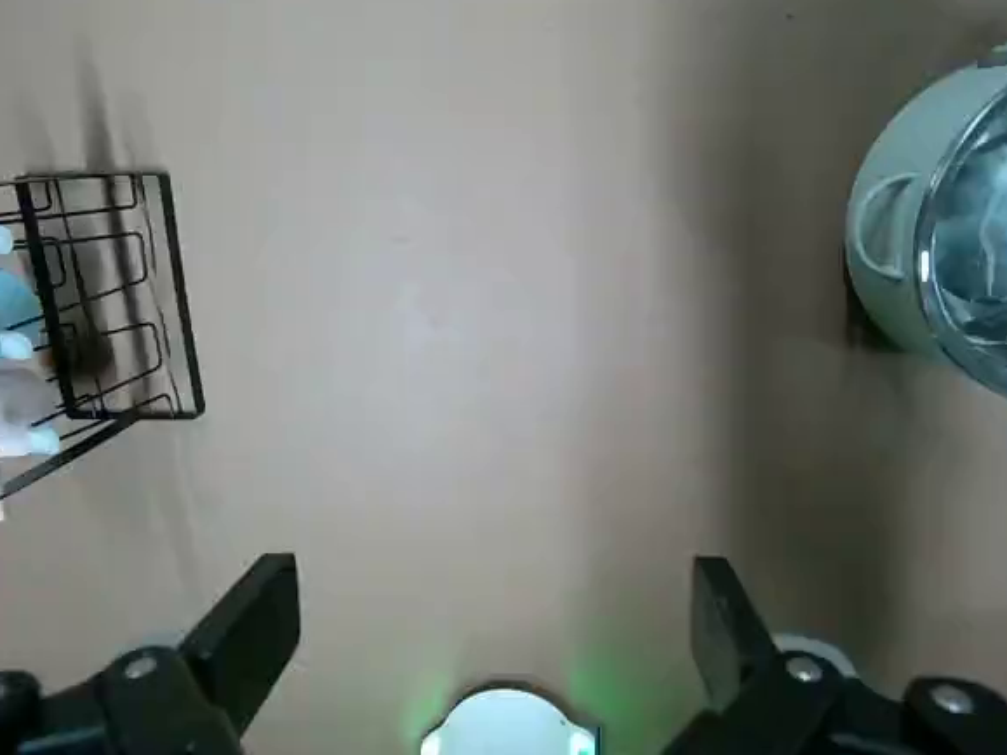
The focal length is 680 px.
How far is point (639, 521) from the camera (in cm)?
65.9
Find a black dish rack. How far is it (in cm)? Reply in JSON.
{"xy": [98, 246], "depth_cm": 61.0}
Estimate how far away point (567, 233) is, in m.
0.59
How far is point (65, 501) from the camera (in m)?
0.68
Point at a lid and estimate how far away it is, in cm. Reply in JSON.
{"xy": [1002, 240], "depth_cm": 53.0}
